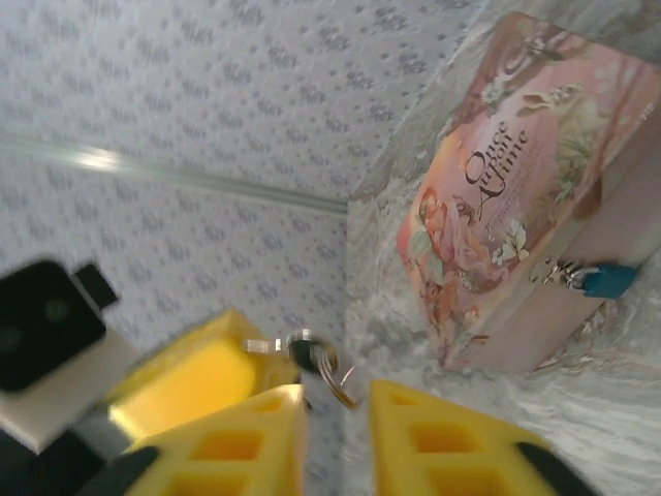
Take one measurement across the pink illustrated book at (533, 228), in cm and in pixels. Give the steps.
Real size ~ 23.1 cm
Edges: (468, 366), (618, 52)
Size in pixels = sqrt((618 - 468)**2 + (366 - 52)**2) = 348 px
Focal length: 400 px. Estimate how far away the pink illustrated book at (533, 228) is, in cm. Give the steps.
Depth = focal length * real size / size in pixels = 400 * 23.1 / 348 = 26.6 cm
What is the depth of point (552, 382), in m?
0.327
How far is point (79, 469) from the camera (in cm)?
13.4
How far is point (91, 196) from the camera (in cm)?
84.1
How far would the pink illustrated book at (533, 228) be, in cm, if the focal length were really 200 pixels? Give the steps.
Depth = focal length * real size / size in pixels = 200 * 23.1 / 348 = 13.3 cm
